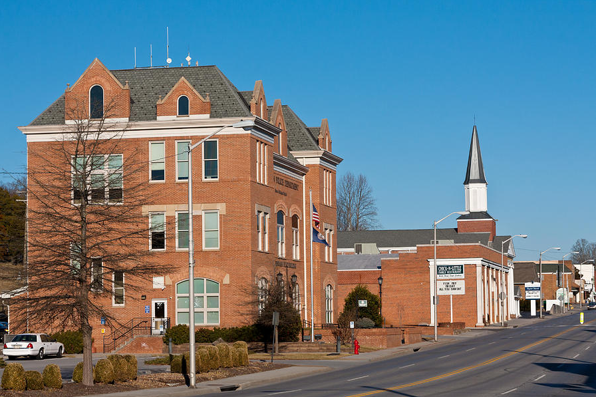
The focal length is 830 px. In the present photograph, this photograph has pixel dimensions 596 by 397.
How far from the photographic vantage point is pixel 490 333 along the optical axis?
74.9 meters

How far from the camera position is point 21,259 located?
31.7m

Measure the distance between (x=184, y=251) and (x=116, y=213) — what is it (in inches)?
835

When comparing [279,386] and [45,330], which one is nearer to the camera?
[279,386]

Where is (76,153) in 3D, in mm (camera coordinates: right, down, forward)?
(-7716, -1578, 29032)

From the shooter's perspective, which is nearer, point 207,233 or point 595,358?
point 595,358

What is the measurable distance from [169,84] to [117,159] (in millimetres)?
6479

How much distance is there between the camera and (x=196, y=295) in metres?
50.7

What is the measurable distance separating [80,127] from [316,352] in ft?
79.2

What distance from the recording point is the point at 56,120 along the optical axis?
5306 cm

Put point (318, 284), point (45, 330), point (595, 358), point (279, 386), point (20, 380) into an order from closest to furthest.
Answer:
1. point (20, 380)
2. point (279, 386)
3. point (595, 358)
4. point (45, 330)
5. point (318, 284)

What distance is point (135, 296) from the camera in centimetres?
4994

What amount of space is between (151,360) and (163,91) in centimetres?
1917

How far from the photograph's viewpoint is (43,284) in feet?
91.3

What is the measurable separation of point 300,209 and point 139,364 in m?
23.5

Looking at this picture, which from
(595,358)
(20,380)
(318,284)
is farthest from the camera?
(318,284)

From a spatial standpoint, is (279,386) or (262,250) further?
(262,250)

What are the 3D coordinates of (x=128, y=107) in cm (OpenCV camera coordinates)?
(-1066, -572, 5222)

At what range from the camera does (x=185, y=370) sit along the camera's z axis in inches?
1334

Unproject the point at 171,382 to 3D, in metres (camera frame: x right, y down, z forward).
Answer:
(-4.70, 6.87, 31.04)

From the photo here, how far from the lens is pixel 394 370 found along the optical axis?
36.8 metres

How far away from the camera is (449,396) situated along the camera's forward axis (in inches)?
974

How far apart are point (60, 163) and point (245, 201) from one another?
20285 millimetres
